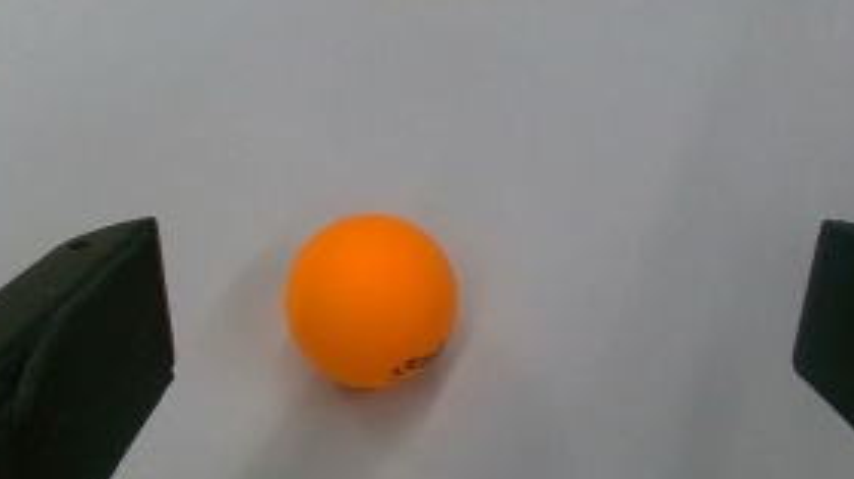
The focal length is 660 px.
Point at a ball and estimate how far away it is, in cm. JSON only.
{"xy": [370, 297], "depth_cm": 13.9}
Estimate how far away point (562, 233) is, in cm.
19.7
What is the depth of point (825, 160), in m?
0.23
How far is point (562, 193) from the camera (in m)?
0.20
